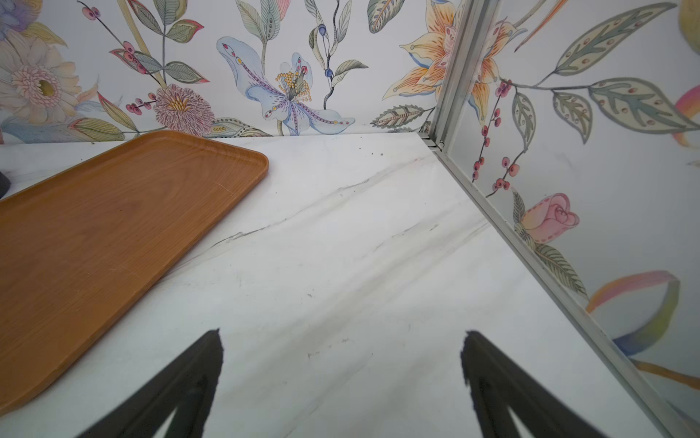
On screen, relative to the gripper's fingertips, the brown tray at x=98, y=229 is higher.
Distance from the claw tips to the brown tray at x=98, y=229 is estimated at 30.3cm.
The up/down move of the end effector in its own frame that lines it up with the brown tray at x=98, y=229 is 4.3cm down.
